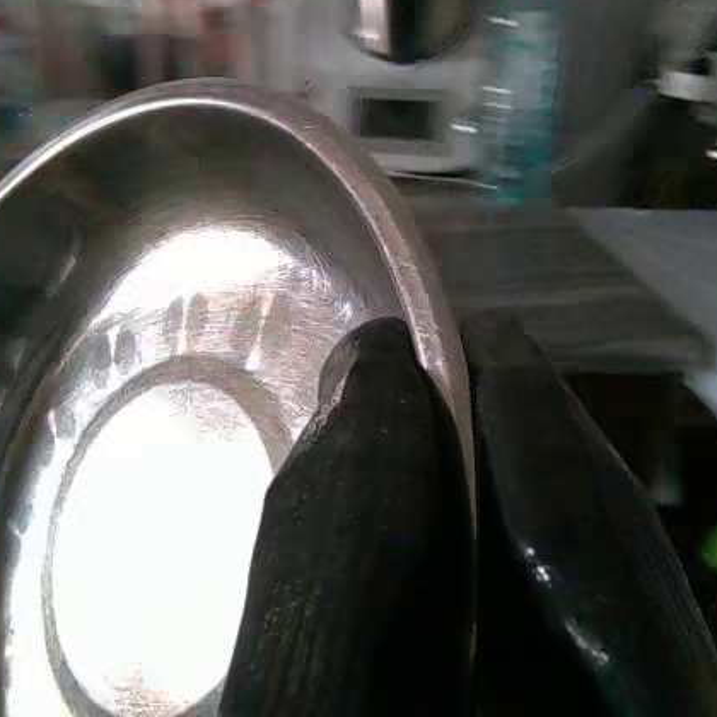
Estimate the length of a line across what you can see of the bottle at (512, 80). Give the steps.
Real span ~ 6.5 cm
Opposite edges: (486, 79), (556, 83)
Span in pixels = sqrt((556 - 486)**2 + (83 - 79)**2) = 70 px
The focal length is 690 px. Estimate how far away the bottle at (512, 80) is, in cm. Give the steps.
Depth = focal length * real span / span in pixels = 690 * 6.5 / 70 = 64.1 cm
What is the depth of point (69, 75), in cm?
95.6
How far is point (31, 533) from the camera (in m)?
0.165
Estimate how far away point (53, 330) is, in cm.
17.6
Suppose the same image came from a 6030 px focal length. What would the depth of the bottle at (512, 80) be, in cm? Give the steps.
Depth = focal length * real span / span in pixels = 6030 * 6.5 / 70 = 559.9 cm
